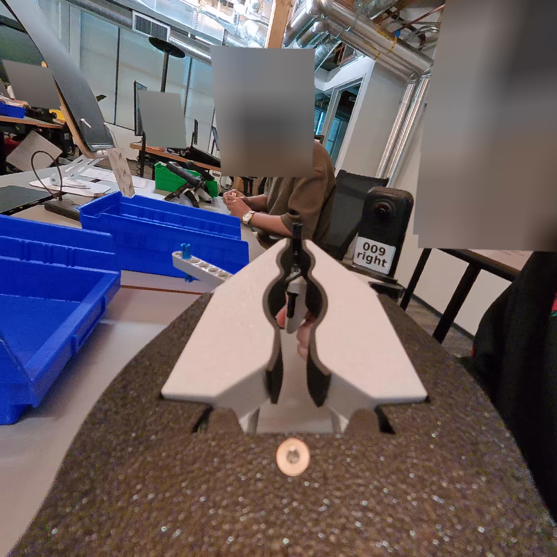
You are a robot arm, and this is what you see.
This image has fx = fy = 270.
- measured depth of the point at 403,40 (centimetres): 319.2
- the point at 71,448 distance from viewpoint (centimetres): 5.9
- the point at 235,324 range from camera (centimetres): 8.5
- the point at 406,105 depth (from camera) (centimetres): 332.9
